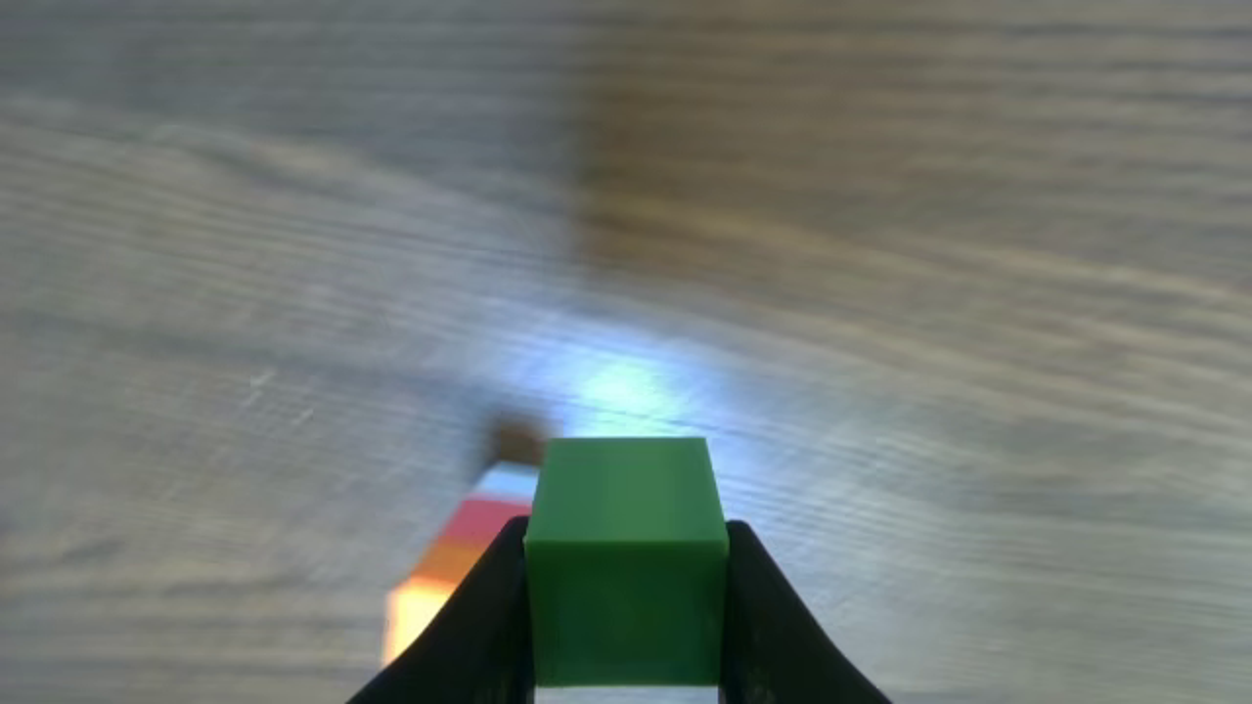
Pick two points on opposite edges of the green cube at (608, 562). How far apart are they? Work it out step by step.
Actual size ≈ 2.5 cm
Opposite edges: (527, 562), (724, 562)
Size in the image = 724 - 527 = 197 px
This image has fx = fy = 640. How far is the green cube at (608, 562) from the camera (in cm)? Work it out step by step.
Depth = focal length · actual size / size in the image = 640 · 2.5 / 197 = 8.1 cm
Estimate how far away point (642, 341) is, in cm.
21.6
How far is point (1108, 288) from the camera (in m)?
0.204
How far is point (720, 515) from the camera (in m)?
0.087
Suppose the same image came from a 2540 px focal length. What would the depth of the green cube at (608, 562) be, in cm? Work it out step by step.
Depth = focal length · actual size / size in the image = 2540 · 2.5 / 197 = 32.2 cm
